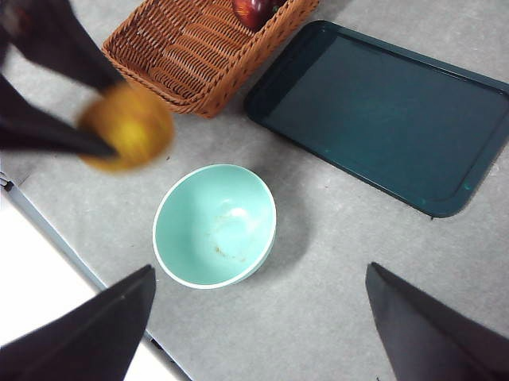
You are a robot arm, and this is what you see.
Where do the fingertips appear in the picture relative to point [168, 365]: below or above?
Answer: Above.
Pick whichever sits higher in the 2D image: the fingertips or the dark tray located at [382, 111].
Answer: The dark tray located at [382, 111].
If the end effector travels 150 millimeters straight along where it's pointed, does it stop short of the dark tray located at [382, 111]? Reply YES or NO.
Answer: YES.
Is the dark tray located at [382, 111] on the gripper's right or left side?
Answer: Right.
